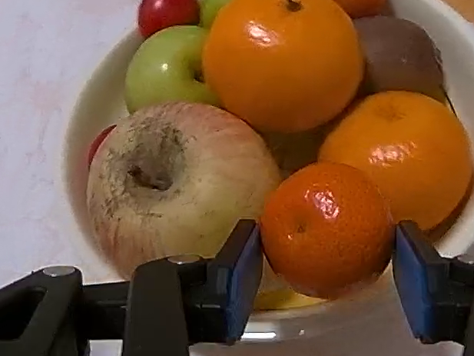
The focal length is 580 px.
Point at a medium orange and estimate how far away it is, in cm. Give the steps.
Position in the image: (397, 156)
Endpoints: (351, 109), (464, 198)
Apparent size = √((464 − 351)² + (198 − 109)²) = 144 px
Real size ≈ 5.4 cm
Distance = focal length × real size / apparent size = 580 × 5.4 / 144 = 21.8 cm
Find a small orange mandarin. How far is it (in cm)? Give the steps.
Position in the image: (329, 227)
Endpoints: (274, 272), (381, 190)
Apparent size = √((381 − 274)² + (272 − 190)²) = 135 px
Real size ≈ 3.3 cm
Distance = focal length × real size / apparent size = 580 × 3.3 / 135 = 14.2 cm
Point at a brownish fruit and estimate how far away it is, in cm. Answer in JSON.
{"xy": [400, 56], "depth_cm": 24.6}
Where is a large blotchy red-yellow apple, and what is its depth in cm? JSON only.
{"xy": [177, 190], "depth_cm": 18.0}
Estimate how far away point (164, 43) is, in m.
0.244
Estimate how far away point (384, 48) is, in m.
0.248
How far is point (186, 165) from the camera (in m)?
0.184
